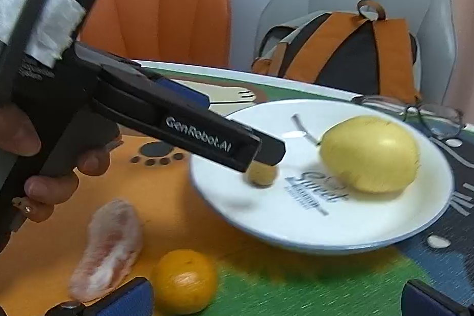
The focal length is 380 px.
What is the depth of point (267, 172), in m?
0.30
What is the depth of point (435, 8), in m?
0.69
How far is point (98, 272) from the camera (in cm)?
21.9
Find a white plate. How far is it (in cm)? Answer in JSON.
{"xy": [308, 213], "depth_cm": 28.7}
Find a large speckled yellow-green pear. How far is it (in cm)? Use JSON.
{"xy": [370, 153], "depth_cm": 27.0}
